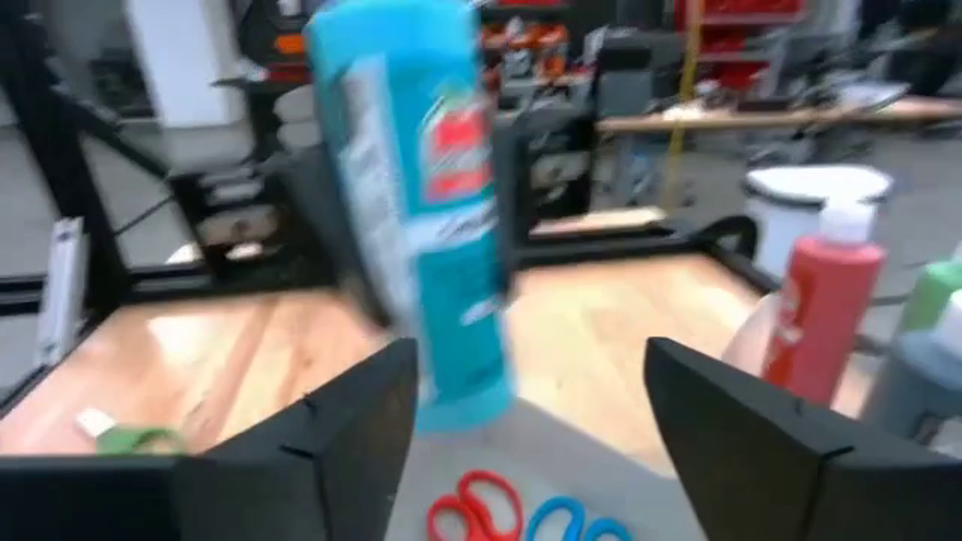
Prompt: If this photo were rotated 90 degrees counterclockwise, would the green scissors at (122, 441) be above or below the bottle at (836, 260)?
a) below b) above
Response: a

Prompt: Which way should the wrist shift in the image, right or left, to go from hovering above the green scissors at (122, 441) to hovering above the bottle at (836, 260)?
a) right b) left
Response: a

